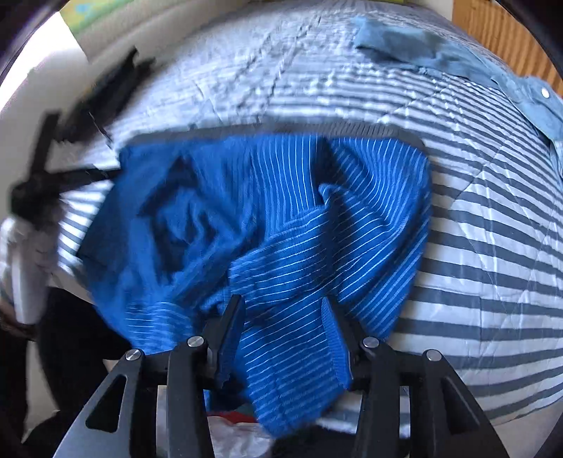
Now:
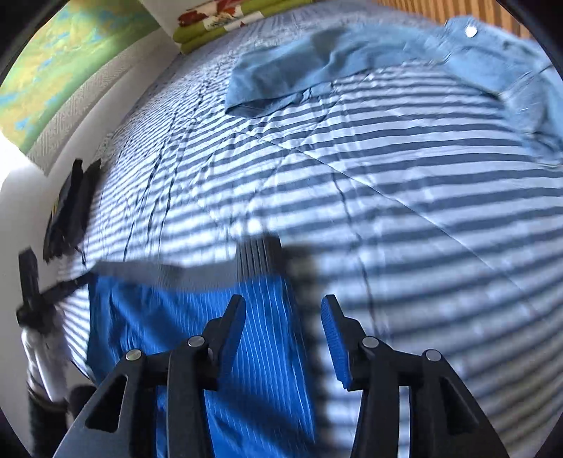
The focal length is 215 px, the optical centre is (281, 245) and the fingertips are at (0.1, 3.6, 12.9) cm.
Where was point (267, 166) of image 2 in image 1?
[397, 100]
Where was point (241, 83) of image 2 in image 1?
[375, 34]
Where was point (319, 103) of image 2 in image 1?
[433, 81]
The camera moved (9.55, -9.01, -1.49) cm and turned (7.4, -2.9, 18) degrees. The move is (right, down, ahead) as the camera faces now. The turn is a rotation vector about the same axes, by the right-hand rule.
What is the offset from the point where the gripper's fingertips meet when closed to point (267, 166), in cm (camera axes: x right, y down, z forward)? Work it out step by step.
In image 1: (397, 100)
Lens distortion: too large to triangulate
Estimated depth ≈ 19.8 cm
Right of the camera ≈ -1.3 cm
Down from the camera ≈ -7.6 cm
From the fingertips = (right, down, depth) - fingertips = (-1.3, -7.6, 19.8) - (0.1, 3.6, 12.9) = (-1.4, -11.2, 6.9) cm
Between the fingers? no
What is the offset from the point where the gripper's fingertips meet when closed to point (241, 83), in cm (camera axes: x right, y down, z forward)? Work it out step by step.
In image 1: (375, 34)
Lens distortion: too large to triangulate
Estimated depth ≈ 21.1 cm
Right of the camera ≈ -5.1 cm
Down from the camera ≈ -20.4 cm
From the fingertips = (right, down, depth) - fingertips = (-5.1, -20.4, 21.1) - (0.1, 3.6, 12.9) = (-5.2, -24.0, 8.2) cm
Between the fingers? no
